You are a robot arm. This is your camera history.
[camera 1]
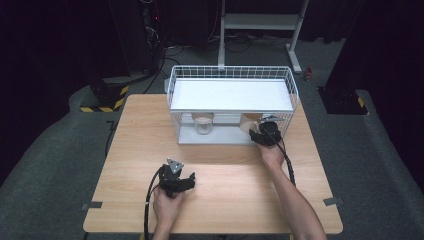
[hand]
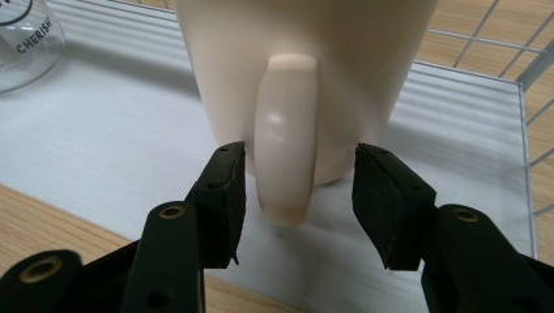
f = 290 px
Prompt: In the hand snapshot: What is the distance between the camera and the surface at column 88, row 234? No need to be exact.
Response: The surface at column 88, row 234 has a depth from the camera of 14 centimetres.

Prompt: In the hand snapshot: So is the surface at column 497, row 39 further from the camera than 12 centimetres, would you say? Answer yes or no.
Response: yes

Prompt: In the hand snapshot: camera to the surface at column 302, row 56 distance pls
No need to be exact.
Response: The surface at column 302, row 56 is at a depth of 6 centimetres.

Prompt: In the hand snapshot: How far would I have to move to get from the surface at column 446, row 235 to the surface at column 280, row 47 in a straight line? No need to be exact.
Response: In the real scene, the surface at column 446, row 235 and the surface at column 280, row 47 are separated by 5 centimetres, point to point.

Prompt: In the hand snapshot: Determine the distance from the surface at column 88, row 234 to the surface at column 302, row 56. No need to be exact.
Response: distance from the surface at column 88, row 234 to the surface at column 302, row 56 is roughly 14 centimetres

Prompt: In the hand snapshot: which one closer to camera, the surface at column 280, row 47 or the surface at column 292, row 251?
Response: Measured from the camera, the closer of the surface at column 280, row 47 and the surface at column 292, row 251 is the surface at column 280, row 47.

